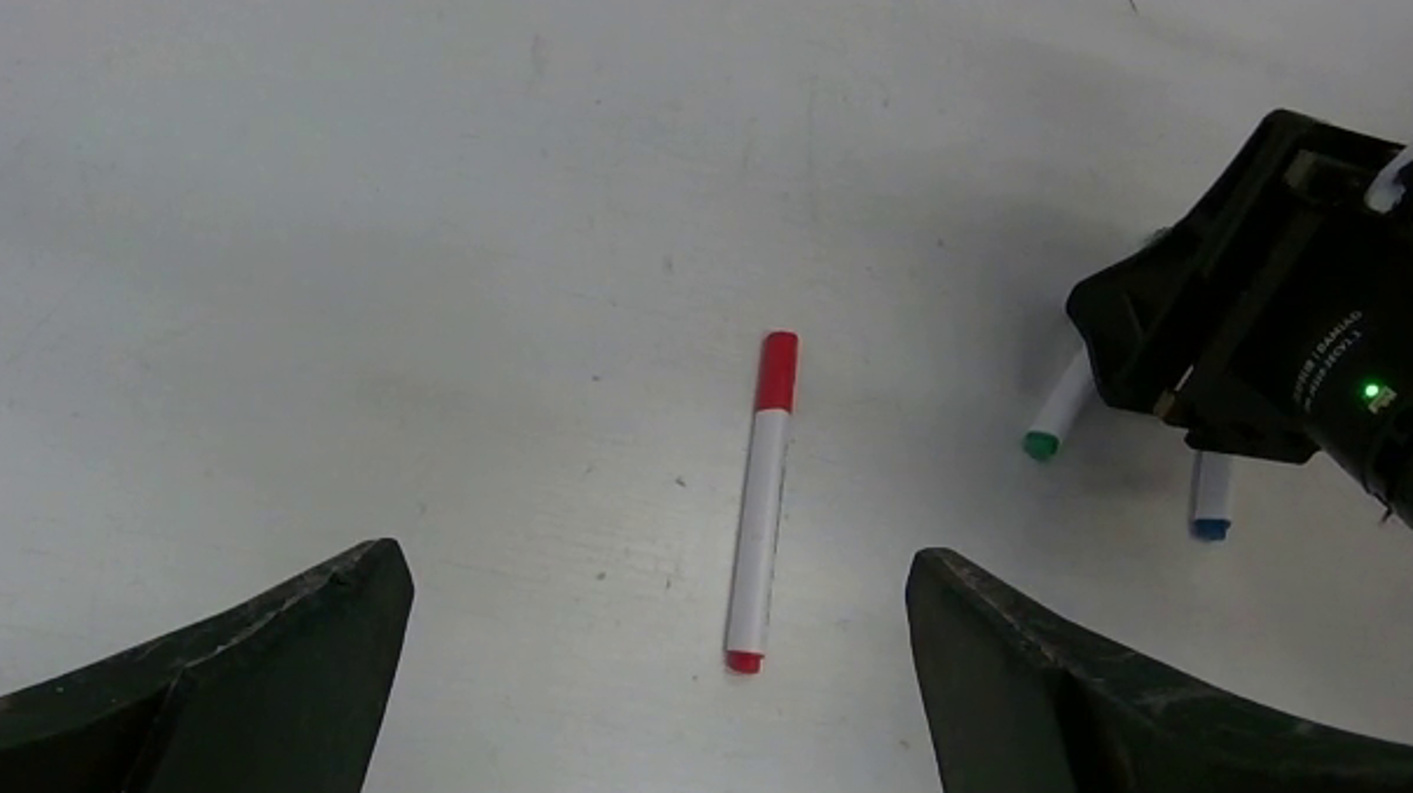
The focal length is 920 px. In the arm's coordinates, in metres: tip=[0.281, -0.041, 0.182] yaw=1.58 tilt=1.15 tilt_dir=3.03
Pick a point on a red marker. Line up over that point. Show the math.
Red marker: at (761, 506)
Spot straight below the gripper: (549, 630)
Gap right in the picture ≈ 0.072 m
Gap up in the picture ≈ 0.044 m
Picture right, in the arm's axes = (cos(yaw), sin(yaw)) = (cos(1.58), sin(1.58)) = (-0.009, 1.000)
Picture up, in the arm's axes = (-sin(yaw), cos(yaw)) = (-1.000, -0.009)
Move = gap right × picture right + gap up × picture up = 0.072 × (-0.009, 1.000) + 0.044 × (-1.000, -0.009) = (-0.045, 0.072) m
Target = tip + move = (0.281, -0.041) + (-0.045, 0.072) = (0.236, 0.031) m
Length of the move = √((-0.045)² + 0.072²) = 0.085 m
Lined up before moving (within 0.02 m)? 0.085 ≥ 0.02, so no
